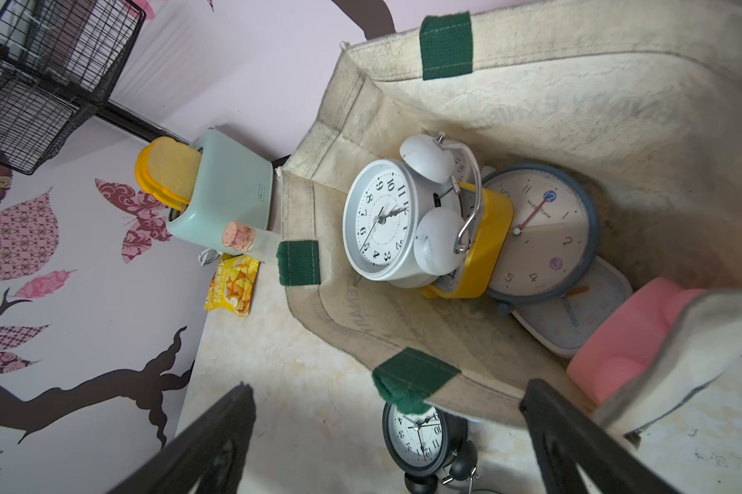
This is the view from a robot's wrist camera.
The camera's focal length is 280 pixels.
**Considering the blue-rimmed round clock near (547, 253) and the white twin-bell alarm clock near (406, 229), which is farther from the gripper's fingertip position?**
blue-rimmed round clock

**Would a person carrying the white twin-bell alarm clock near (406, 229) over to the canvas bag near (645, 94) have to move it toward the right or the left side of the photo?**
right

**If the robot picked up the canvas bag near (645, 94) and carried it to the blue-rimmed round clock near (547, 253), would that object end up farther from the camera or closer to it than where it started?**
farther

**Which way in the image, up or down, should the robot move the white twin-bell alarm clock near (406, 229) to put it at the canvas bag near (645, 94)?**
up

